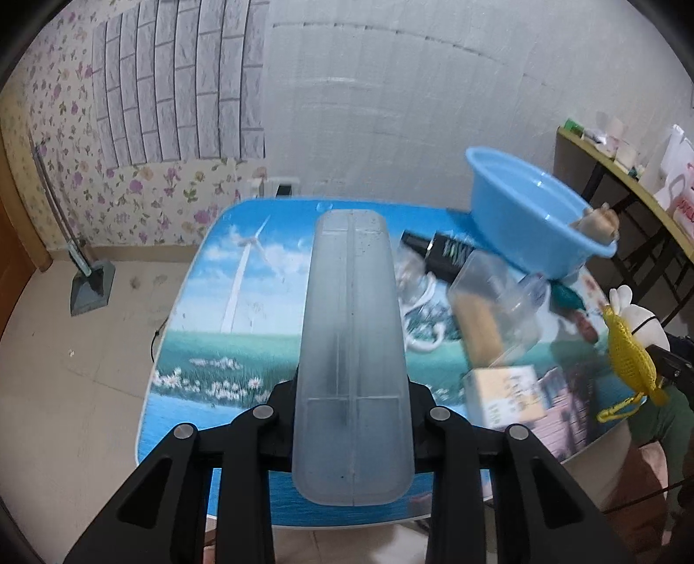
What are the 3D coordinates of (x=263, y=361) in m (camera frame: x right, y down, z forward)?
(-0.061, 0.058, 0.184)

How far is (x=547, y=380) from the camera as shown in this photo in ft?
0.608

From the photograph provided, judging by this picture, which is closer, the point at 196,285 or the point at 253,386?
the point at 253,386

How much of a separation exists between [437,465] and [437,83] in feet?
2.527

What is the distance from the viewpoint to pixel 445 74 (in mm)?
509

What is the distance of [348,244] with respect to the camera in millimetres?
103

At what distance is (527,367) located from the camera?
0.560 ft

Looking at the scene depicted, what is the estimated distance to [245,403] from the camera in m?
0.160

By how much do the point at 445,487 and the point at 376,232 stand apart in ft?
0.300

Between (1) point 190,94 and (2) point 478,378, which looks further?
(1) point 190,94

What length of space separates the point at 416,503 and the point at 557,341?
0.221 meters

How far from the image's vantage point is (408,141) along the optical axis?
26.28 inches

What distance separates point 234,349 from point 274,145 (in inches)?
26.21

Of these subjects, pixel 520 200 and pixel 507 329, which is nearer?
pixel 507 329

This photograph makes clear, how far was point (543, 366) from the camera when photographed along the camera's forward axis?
0.644 feet

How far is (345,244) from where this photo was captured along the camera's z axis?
10.3cm

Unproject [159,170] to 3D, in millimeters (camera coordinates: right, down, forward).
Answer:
(-627, -379, 685)

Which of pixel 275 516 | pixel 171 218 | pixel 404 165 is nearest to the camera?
pixel 275 516

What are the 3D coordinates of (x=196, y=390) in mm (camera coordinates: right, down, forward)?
(-109, 77, 160)

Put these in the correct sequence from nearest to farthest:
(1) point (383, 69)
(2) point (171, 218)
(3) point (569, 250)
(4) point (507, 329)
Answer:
(4) point (507, 329), (3) point (569, 250), (1) point (383, 69), (2) point (171, 218)

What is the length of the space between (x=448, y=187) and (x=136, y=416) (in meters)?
1.221

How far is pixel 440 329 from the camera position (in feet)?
0.687

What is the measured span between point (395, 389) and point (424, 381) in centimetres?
12.9
